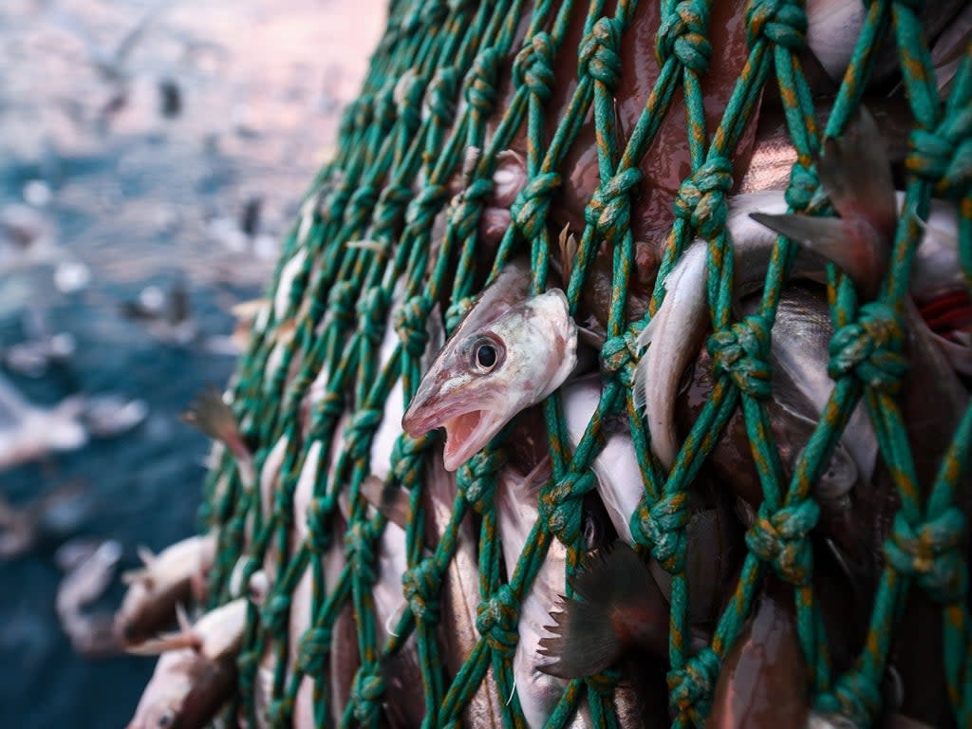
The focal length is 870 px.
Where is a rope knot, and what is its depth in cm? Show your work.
Pixel: (869, 349)
Opposite edges: (868, 385), (874, 301)
Apparent size = √((874 - 868)² + (385 - 301)²) = 84 px
True size ≈ 3.2 cm
Distance from the camera = focal length · true size / apparent size = 870 · 3.2 / 84 = 33.1 cm
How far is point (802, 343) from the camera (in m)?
0.372
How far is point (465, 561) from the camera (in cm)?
47.3
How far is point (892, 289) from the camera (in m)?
0.333
